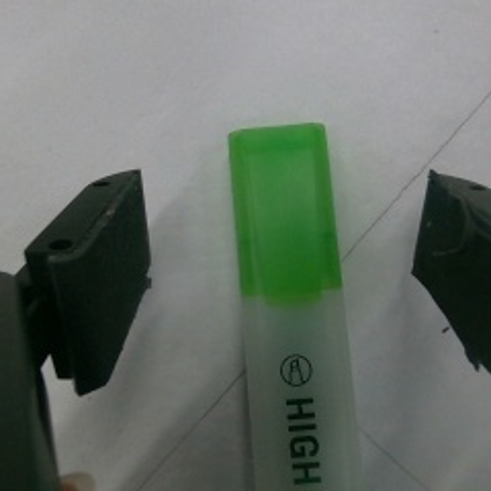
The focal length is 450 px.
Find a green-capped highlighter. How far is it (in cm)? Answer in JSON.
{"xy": [297, 352], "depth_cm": 9.9}
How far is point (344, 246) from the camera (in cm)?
11.3
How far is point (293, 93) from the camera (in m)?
0.116
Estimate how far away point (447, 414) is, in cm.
11.0
